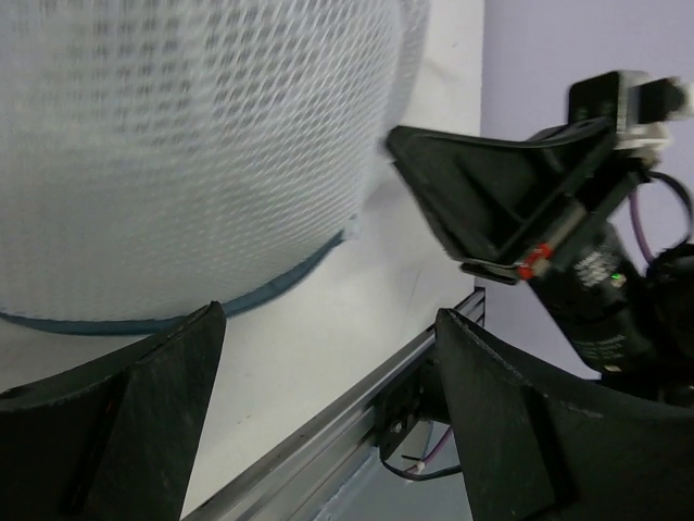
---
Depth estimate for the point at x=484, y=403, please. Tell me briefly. Around 9.8cm.
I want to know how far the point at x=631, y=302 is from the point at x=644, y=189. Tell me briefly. ~42.7cm
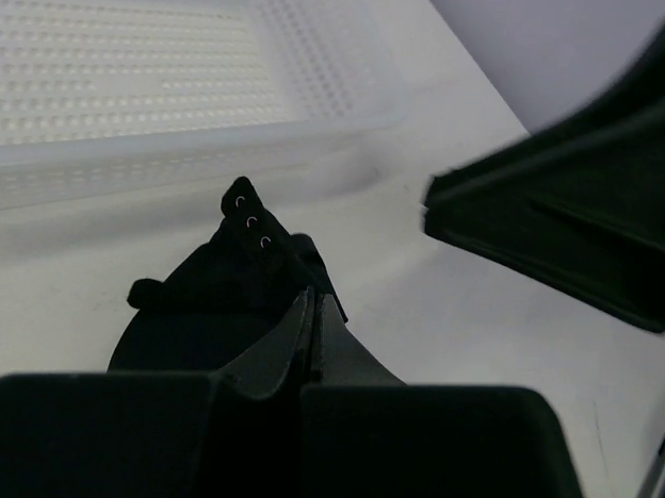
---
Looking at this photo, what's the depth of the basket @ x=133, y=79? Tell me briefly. 34.1cm, roughly.
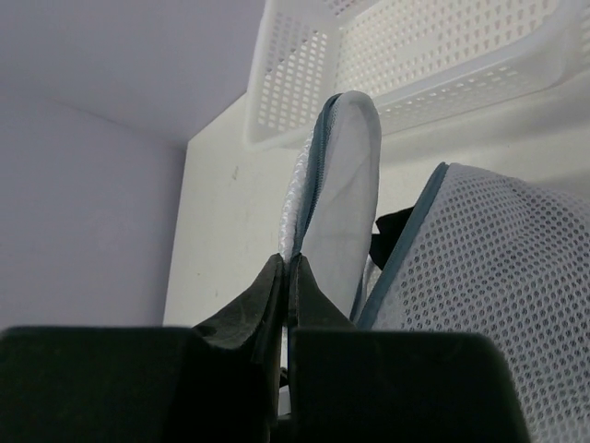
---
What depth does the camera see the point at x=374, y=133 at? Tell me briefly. Roughly 17.2cm from the viewpoint.
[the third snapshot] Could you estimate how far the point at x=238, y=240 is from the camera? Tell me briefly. Around 59.9cm.
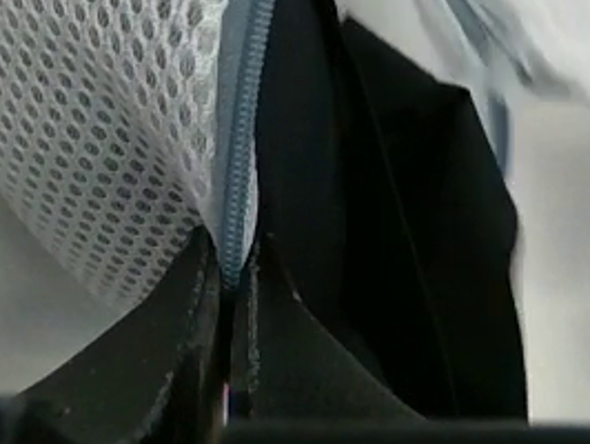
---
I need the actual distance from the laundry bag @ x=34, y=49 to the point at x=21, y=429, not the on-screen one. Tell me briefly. Approximately 11.1cm.
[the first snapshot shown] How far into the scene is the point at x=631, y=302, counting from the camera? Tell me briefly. Depth: 23.9cm.
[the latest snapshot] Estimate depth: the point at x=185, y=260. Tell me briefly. The camera is 12.7cm from the point at x=185, y=260.
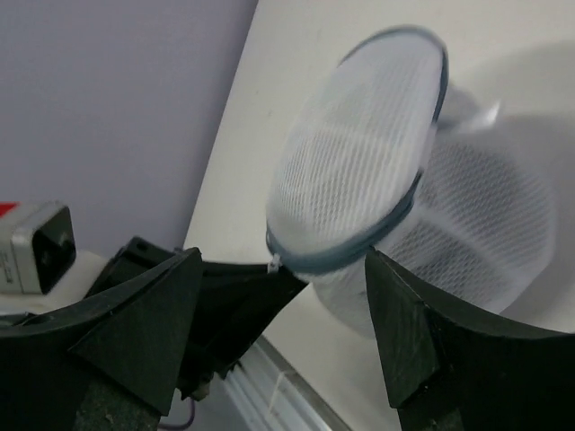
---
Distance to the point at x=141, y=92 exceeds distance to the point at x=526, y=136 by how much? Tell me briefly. The gap is 47.5cm.
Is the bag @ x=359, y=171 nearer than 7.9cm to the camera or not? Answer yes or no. no
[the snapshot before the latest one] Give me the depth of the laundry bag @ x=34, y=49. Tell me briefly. 13.8cm, roughly.
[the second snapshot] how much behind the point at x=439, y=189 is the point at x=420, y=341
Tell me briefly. Around 17.9cm, I think.
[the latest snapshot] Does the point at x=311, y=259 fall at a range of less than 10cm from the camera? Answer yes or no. no
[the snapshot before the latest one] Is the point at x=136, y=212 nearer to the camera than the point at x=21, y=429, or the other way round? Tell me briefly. The point at x=21, y=429 sits closer.
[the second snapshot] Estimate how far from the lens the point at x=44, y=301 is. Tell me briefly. Close to 25.4cm.
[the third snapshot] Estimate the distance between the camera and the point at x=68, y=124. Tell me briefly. The camera is 77.3cm from the point at x=68, y=124.
